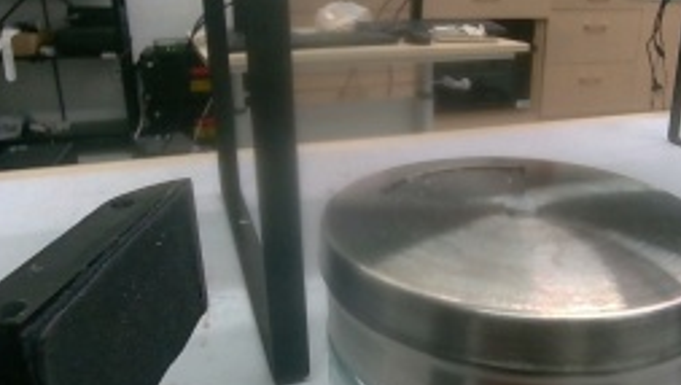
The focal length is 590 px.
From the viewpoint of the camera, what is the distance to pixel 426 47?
1341 mm

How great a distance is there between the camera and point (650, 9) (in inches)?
109.82

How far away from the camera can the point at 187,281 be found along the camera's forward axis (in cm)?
9.2

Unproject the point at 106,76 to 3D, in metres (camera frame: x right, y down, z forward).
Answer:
(-1.109, -0.559, 2.930)

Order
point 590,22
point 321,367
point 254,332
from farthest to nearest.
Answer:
1. point 590,22
2. point 254,332
3. point 321,367

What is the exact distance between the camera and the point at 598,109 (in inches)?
115.11

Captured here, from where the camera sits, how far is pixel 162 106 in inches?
108.31

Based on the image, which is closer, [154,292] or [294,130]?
[154,292]

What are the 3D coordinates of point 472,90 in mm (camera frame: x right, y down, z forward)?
(647, -501, 2794)

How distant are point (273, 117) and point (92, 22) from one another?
9.699 ft

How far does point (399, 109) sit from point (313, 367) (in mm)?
1636

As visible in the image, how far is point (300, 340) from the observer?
192 millimetres

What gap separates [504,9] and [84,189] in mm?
2560

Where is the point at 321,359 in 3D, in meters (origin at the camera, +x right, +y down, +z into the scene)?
(-0.006, 0.059, 0.212)

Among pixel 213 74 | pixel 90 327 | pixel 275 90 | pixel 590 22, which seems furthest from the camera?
pixel 590 22

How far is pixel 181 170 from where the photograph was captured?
41.5 cm

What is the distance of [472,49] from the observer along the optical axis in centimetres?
136.0

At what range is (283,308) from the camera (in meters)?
0.186

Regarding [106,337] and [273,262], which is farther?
[273,262]

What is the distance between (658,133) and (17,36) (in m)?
2.768

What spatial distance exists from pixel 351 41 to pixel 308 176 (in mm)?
1067

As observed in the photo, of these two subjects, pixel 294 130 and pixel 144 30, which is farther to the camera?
pixel 144 30

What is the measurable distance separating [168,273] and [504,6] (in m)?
2.790
